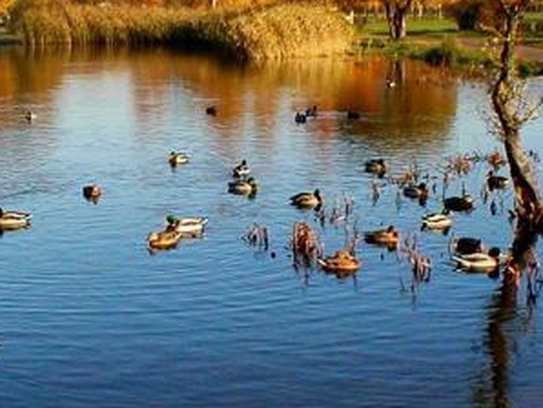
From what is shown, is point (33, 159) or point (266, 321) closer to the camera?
point (266, 321)

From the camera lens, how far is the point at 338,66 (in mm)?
61913

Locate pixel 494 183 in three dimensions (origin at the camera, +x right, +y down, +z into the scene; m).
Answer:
(5.44, -0.51, 25.71)

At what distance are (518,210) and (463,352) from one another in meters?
8.41

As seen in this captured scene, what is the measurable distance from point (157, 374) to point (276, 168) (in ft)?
52.7

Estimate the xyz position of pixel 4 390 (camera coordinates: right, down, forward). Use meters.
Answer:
(-3.52, 2.46, 13.39)

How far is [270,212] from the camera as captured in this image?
2380 cm

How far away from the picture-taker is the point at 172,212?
23986mm

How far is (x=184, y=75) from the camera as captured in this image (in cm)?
5999

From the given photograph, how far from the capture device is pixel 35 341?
1523 cm

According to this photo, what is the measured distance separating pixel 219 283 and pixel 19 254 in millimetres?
4592

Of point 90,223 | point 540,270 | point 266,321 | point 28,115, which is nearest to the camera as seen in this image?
point 266,321

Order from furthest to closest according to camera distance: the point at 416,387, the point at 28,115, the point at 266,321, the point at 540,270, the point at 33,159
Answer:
the point at 28,115 → the point at 33,159 → the point at 540,270 → the point at 266,321 → the point at 416,387

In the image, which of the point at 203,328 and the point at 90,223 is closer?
the point at 203,328

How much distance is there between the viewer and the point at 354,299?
1733cm

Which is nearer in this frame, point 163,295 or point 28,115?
point 163,295

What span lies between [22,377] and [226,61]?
56.7 m

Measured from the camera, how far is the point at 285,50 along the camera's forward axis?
220 ft

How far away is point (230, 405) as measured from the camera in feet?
42.5

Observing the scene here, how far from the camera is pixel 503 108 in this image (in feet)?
71.7

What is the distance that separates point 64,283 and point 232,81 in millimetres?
37930

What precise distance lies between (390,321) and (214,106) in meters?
27.3

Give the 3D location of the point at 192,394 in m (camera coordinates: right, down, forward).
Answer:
(-1.02, 2.46, 13.26)
